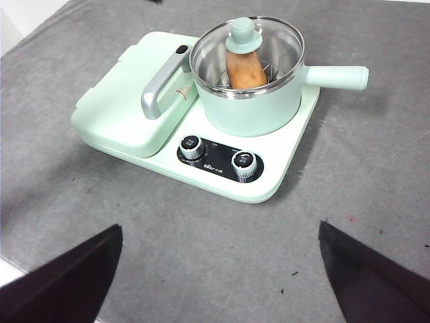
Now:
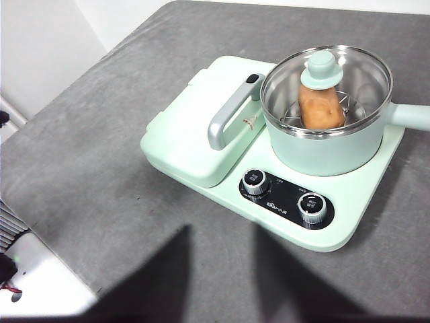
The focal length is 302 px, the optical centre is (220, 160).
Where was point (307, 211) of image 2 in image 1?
[240, 166]
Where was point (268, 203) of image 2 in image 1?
[205, 165]
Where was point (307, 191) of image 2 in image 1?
[239, 150]
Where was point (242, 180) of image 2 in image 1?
[179, 147]
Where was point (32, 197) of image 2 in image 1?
out of view
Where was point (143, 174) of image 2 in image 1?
[77, 155]
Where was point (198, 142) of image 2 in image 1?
[133, 114]
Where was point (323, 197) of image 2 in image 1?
[253, 153]
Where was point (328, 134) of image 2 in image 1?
[253, 93]
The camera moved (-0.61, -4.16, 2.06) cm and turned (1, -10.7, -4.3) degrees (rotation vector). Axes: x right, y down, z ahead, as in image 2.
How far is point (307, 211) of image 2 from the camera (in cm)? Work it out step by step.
Match in image 1: (240, 166)
Lens distortion: small
Corrected for the turn = (240, 166) rotated by (-1, 10.7, 4.3) degrees = (297, 175)
Shift in y = 175 - 211 = -36 px
Pixels from centre = 175 - 160 = 15 px
Depth = (focal length * move down - pixels from centre * move ahead) / shift = (302 * (-4.16) - 15 * 2.06) / (-36) = (-1256.32 - 30.9) / (-36) = -1287.22 / (-36) = 35.8 cm
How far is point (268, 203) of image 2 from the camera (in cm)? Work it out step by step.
Match in image 1: (205, 165)
Lens distortion: small
Corrected for the turn = (205, 165) rotated by (-1, 10.7, 4.3) degrees = (261, 171)
Shift in y = 171 - 203 = -32 px
Pixels from centre = 171 - 160 = 11 px
Depth = (focal length * move down - pixels from centre * move ahead) / shift = (302 * (-4.16) - 11 * 2.06) / (-32) = (-1256.32 - 22.66) / (-32) = -1278.98 / (-32) = 40.0 cm
